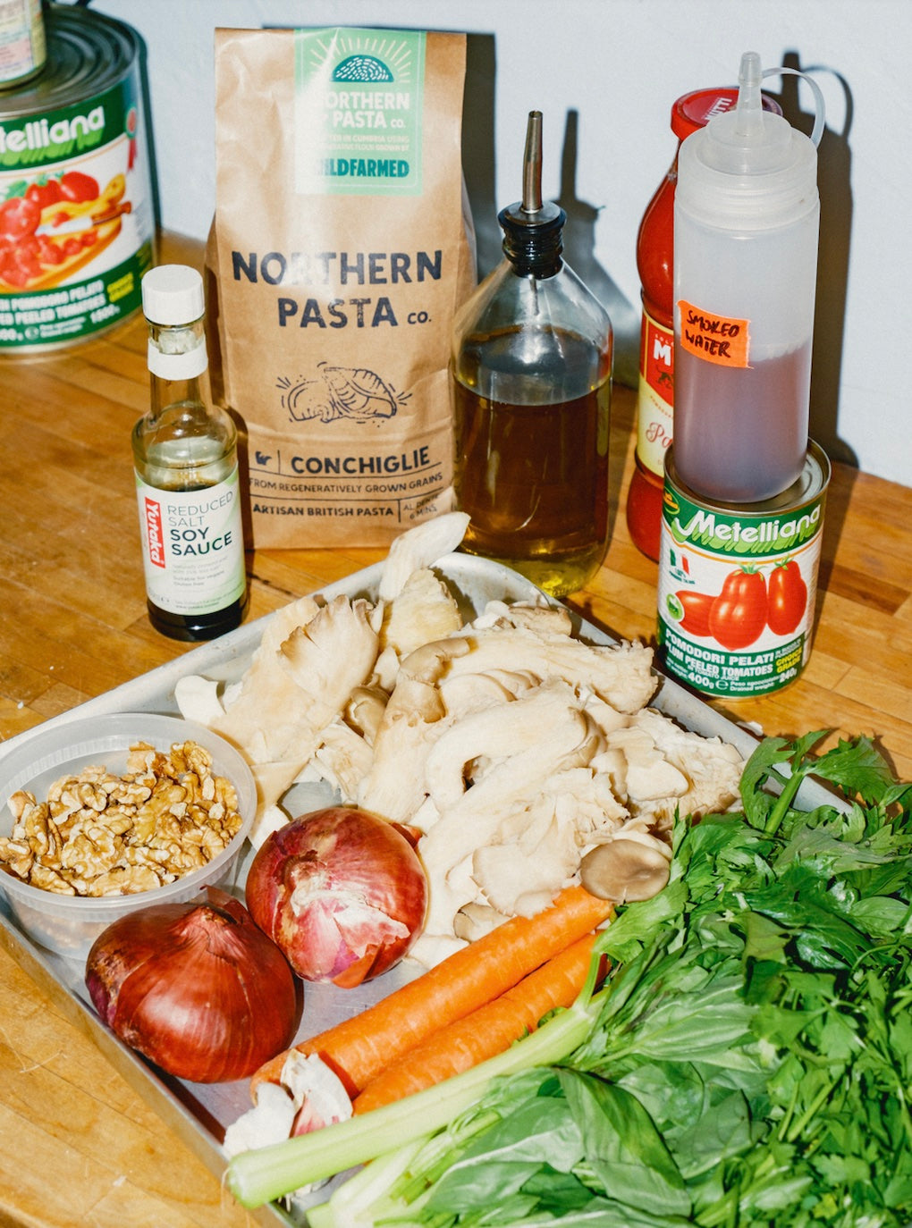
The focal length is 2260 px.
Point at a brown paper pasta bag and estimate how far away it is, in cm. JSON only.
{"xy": [340, 275], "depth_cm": 109.0}
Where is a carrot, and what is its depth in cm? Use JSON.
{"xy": [448, 991], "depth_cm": 95.1}
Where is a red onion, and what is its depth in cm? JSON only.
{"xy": [194, 988], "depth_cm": 90.9}
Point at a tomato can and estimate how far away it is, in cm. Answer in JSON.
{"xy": [738, 584], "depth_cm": 101.4}
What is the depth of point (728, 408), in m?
0.995
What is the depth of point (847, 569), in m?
1.166
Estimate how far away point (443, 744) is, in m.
0.977
